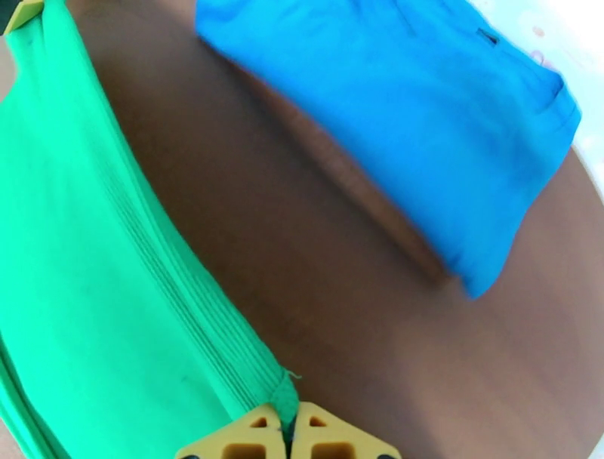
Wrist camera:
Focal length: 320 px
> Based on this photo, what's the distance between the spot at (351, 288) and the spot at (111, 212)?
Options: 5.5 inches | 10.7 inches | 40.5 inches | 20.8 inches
5.5 inches
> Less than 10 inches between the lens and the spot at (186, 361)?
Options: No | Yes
Yes
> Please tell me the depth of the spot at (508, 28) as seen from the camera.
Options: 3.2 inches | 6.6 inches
6.6 inches
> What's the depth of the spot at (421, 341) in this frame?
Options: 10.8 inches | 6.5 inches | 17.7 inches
6.5 inches
